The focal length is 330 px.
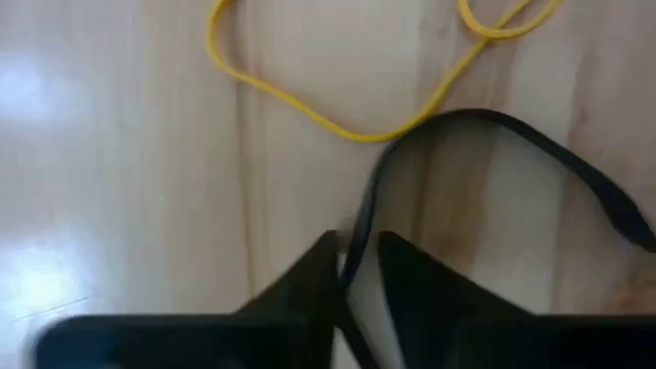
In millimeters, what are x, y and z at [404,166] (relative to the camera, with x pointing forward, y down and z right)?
(98, -6, 22)

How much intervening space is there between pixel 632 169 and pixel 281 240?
10.3 cm

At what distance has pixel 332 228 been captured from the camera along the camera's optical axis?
4.13 inches

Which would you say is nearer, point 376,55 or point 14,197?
point 376,55

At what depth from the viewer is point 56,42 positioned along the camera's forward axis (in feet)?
0.344

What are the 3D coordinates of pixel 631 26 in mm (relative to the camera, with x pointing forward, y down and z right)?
(85, -41, 77)

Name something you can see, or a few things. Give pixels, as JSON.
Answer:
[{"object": "large dark ring", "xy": [489, 115]}, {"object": "yellow band", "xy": [306, 108]}]

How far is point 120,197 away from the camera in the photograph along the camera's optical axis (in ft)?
0.373

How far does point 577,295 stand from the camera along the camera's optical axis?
0.325 ft

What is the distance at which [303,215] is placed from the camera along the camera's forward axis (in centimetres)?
10.5

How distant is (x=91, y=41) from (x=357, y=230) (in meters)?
0.102

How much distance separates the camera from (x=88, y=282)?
0.123 m

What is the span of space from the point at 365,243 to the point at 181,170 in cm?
6.4

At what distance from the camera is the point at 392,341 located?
110 millimetres

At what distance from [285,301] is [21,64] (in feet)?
0.397

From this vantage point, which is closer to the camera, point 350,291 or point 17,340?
point 350,291

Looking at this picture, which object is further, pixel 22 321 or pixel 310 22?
pixel 22 321

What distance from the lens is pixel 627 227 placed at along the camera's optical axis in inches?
3.61
